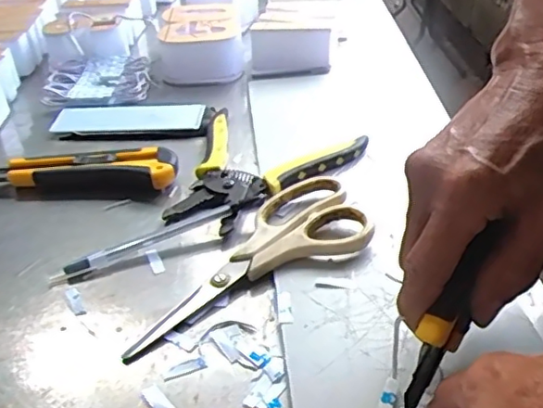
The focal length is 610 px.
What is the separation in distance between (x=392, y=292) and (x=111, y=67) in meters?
0.411

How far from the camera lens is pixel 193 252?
1.372 feet

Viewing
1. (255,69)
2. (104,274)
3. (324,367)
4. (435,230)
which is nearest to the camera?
(435,230)

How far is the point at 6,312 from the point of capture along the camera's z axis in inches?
14.66

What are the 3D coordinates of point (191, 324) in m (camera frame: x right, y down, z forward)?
(-0.047, 0.070, 0.360)

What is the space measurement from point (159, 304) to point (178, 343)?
35 mm

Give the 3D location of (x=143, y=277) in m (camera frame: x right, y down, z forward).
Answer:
(-0.083, 0.048, 0.396)

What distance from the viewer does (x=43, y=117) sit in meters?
0.580

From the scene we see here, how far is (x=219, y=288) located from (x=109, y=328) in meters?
0.068

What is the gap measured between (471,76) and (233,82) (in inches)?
78.06

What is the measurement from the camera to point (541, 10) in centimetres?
30.7

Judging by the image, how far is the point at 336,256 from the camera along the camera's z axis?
396 mm

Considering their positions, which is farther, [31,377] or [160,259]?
[160,259]

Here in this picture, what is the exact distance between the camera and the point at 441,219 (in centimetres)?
27.5

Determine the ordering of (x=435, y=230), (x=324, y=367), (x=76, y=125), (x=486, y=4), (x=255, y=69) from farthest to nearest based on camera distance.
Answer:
(x=486, y=4), (x=255, y=69), (x=76, y=125), (x=324, y=367), (x=435, y=230)

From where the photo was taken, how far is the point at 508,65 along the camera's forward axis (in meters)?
0.311

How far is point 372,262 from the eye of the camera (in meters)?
0.391

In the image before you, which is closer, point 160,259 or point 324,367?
point 324,367

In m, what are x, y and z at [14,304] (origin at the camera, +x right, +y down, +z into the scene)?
(-0.158, 0.062, 0.376)

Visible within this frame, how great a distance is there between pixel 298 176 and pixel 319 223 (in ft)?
0.207

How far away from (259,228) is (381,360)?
0.405 ft

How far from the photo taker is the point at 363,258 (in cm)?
39.5

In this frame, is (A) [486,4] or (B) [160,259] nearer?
(B) [160,259]
